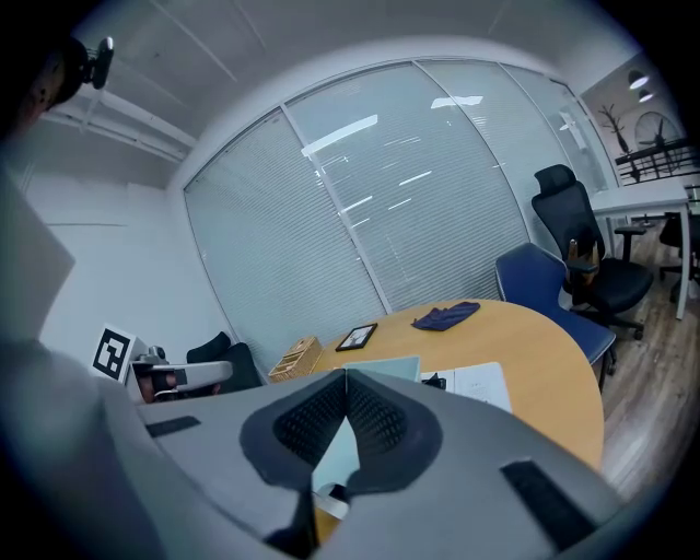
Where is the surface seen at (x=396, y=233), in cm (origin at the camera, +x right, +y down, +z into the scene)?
(23.4, -24.2, 81.4)

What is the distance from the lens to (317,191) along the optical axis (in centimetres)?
82.7

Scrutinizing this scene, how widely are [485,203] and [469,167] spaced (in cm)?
22.5

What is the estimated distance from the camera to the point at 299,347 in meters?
0.699

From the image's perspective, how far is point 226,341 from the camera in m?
0.951

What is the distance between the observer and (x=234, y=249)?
92.9 centimetres

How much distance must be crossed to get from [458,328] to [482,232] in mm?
655

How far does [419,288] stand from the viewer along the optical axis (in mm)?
836

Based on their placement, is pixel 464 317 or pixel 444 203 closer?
pixel 464 317

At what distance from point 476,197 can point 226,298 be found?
1.678 m

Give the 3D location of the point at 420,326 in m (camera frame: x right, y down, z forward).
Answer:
(0.248, 0.163, 0.551)

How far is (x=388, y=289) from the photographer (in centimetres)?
85.6

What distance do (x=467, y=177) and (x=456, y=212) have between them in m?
0.231

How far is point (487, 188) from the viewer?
0.710 metres

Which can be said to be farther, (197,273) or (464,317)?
(197,273)

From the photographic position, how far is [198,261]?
0.969m

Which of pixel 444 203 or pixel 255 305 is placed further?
pixel 255 305

